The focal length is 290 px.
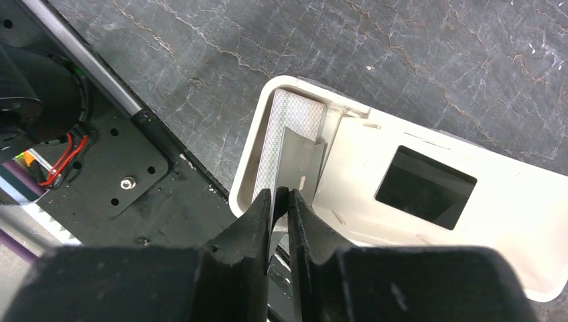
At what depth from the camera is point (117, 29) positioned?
0.724ft

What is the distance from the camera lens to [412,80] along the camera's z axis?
0.250 meters

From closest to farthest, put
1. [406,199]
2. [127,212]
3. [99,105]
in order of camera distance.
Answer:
[99,105] → [127,212] → [406,199]

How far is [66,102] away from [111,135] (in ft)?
0.129

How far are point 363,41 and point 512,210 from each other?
0.692 ft

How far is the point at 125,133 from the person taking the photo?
22.6cm

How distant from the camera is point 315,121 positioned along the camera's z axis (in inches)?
7.59

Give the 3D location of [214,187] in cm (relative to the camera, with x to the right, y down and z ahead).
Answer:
(-5.9, 2.2, 25.0)

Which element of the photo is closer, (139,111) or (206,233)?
(139,111)

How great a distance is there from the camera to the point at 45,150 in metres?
0.222

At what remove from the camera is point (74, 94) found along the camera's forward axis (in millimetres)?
203

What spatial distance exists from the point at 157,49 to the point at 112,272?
0.232m

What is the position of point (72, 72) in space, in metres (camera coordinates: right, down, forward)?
(-0.155, -0.066, 0.211)

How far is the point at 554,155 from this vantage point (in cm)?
27.7

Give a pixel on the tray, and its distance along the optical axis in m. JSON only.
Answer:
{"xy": [508, 222], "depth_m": 0.271}

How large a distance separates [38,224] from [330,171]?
24.9 cm

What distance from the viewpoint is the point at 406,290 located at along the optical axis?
3.1cm
